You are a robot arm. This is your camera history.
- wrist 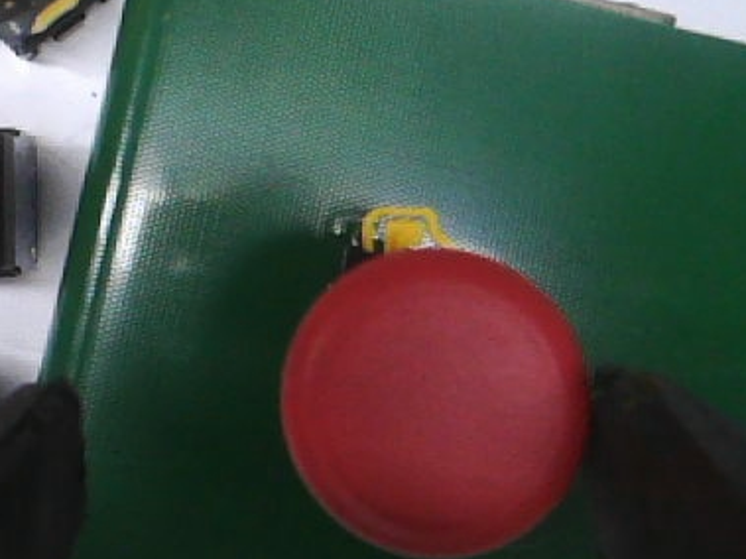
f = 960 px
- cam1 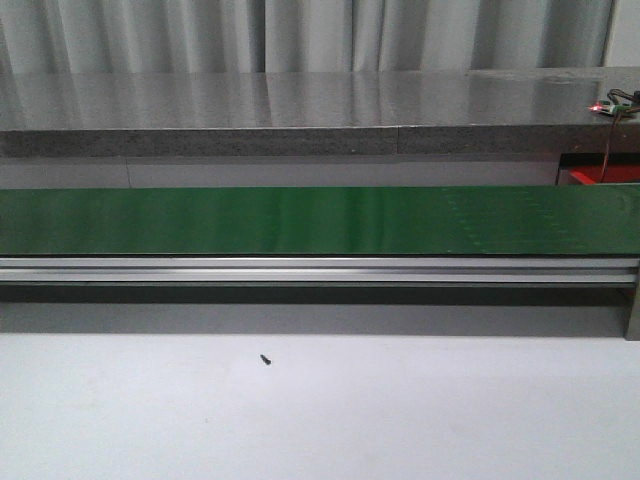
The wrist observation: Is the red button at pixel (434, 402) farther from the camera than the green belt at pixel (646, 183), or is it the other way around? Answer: the green belt
